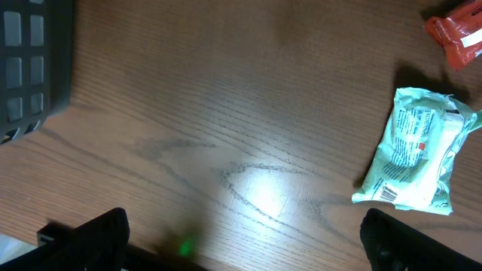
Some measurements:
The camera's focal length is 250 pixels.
Where's the packet at 432,120 relative to the claw, left or right? Return JSON. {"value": "right"}
Checking: how far is the packet at 432,120 from my camera right now, in metres? Return JSON. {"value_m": 0.194}
